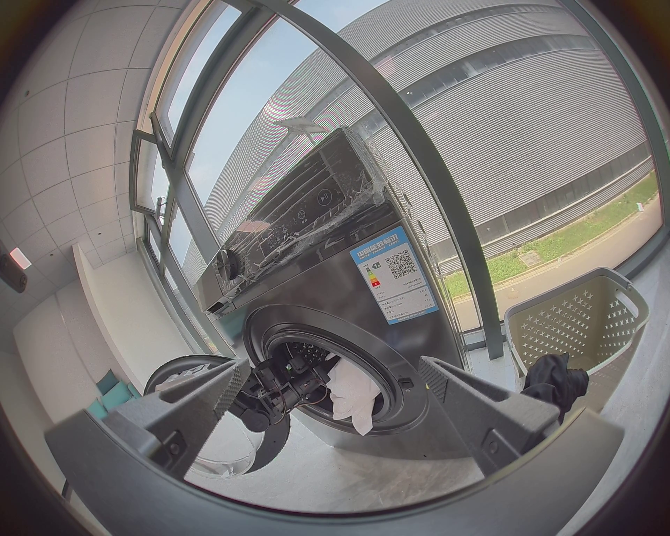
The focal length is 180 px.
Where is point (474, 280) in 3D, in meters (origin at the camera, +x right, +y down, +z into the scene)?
(0.463, 0.041, 0.505)

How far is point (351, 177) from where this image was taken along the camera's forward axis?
17.1 centimetres

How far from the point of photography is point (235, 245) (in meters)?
0.298

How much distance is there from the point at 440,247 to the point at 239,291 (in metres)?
0.614

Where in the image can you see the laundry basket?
(579, 321)

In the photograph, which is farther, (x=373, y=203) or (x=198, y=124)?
(x=198, y=124)

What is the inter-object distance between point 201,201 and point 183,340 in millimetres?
3466

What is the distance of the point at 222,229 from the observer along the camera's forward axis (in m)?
1.221

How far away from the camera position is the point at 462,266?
0.514 meters

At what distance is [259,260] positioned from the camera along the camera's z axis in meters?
0.271

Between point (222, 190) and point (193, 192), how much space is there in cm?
49.7

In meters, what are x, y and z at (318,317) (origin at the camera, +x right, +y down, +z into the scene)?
(-0.025, 0.080, 0.288)

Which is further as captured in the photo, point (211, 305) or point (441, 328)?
point (211, 305)

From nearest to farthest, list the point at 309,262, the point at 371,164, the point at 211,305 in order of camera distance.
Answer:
the point at 371,164
the point at 309,262
the point at 211,305

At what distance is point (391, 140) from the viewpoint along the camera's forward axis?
529mm

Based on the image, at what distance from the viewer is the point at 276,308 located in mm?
320

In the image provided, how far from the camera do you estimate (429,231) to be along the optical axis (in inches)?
22.63

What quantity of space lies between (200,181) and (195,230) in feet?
1.355
